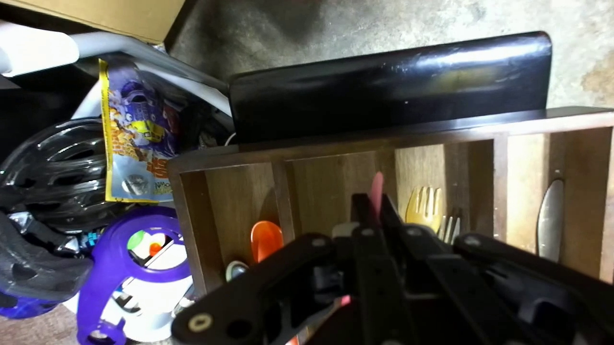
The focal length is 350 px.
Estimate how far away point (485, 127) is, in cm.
21.2
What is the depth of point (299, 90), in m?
0.26
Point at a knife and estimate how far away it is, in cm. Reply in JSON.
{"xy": [552, 220], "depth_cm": 26.7}
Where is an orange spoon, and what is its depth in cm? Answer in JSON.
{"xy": [266, 239], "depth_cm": 26.8}
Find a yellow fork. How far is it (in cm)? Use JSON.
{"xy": [424, 205], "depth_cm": 26.6}
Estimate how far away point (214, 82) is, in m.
0.69
